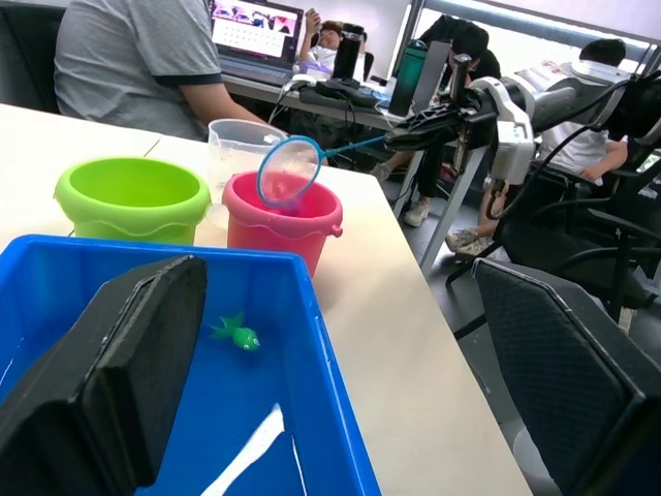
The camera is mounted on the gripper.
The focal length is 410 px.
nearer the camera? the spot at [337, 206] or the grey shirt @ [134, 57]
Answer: The spot at [337, 206], by the look of it.
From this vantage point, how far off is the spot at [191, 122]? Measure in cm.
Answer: Maybe 96.2 centimeters.
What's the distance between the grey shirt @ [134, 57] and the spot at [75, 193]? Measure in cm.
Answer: Roughly 71.3 centimeters.
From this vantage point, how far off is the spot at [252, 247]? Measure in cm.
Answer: 35.1 centimeters or so.
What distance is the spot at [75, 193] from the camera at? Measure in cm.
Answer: About 29.6 centimeters from the camera.
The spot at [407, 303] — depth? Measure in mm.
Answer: About 437 millimeters from the camera.
